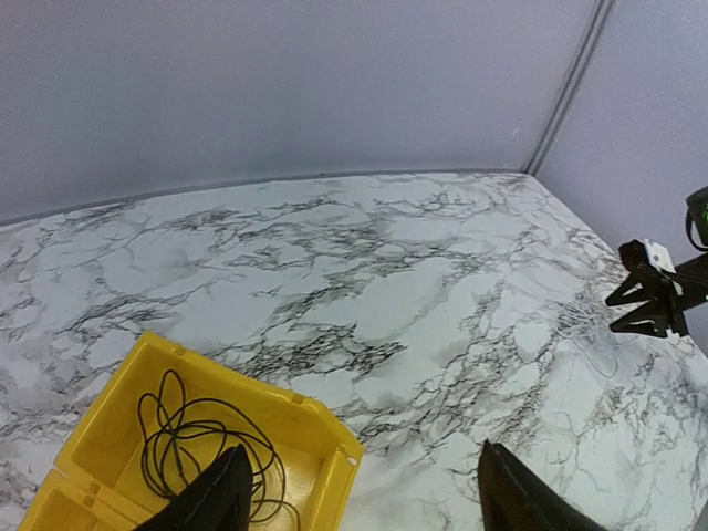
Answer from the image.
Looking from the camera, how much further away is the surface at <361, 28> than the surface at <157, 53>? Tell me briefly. Around 92 millimeters, I think.
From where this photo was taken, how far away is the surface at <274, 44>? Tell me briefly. I'd estimate 419 millimeters.
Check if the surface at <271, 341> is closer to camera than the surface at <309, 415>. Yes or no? No.
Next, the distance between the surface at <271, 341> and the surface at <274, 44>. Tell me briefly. My estimate is 372 millimeters.
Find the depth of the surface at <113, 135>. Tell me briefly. The camera is 399 millimeters from the surface at <113, 135>.
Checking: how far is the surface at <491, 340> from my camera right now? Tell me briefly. About 407 millimeters from the camera.
